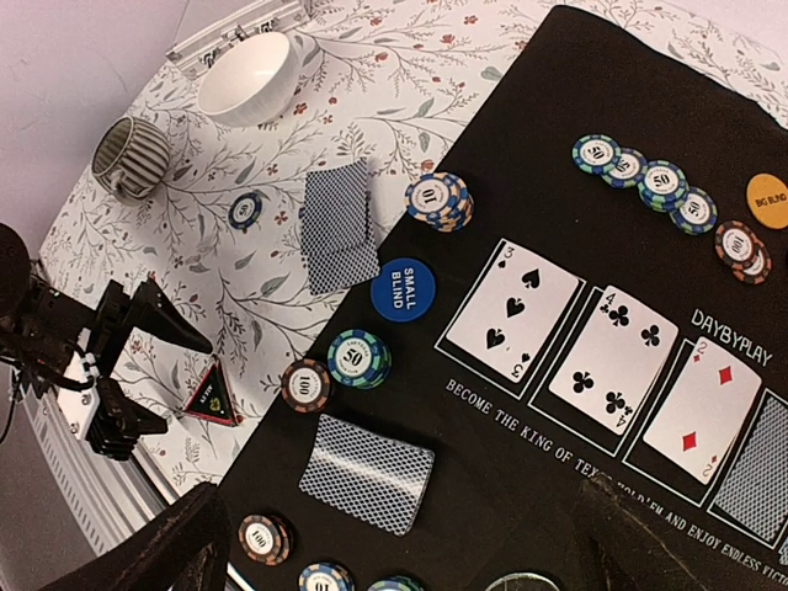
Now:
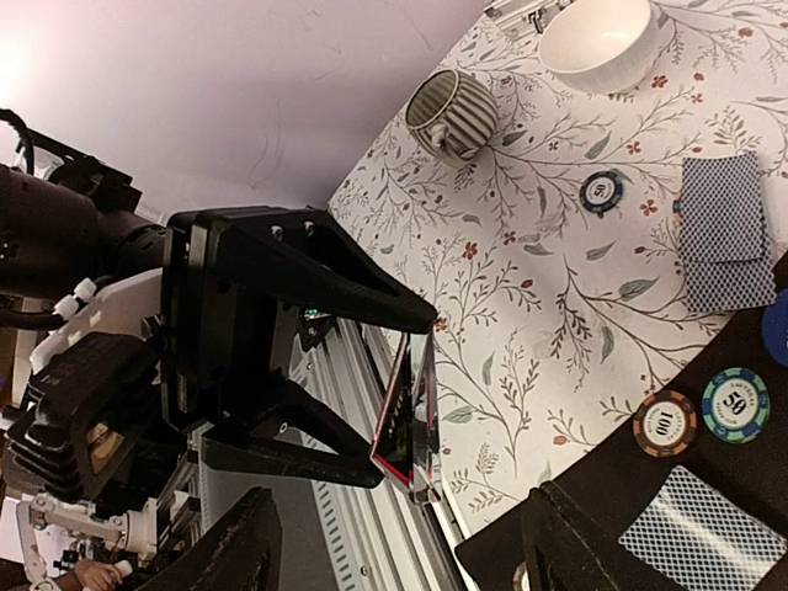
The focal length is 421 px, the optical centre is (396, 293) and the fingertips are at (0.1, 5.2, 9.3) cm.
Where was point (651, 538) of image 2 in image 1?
[321, 481]
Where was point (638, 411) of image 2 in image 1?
[283, 380]
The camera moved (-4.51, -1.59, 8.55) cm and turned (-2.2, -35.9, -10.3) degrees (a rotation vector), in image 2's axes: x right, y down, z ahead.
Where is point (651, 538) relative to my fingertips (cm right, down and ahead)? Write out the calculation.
Match in image 1: (321, 481)
Lens distortion: too large to triangulate
Estimated depth ≈ 18.1 cm
Right of the camera ≈ 14.6 cm
Down from the camera ≈ 14.0 cm
Offset = (right, down, depth) - fingertips = (14.6, 14.0, 18.1) - (0.1, 5.2, 9.3) = (14.5, 8.8, 8.8) cm
Between the fingers? no
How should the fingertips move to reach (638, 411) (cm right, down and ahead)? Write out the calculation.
Match in image 1: (283, 380)
Lens distortion: too large to triangulate
Estimated depth ≈ 21.7 cm
Right of the camera ≈ 14.5 cm
Down from the camera ≈ 7.1 cm
Offset = (right, down, depth) - fingertips = (14.5, 7.1, 21.7) - (0.1, 5.2, 9.3) = (14.4, 1.9, 12.4) cm
Between the fingers? no
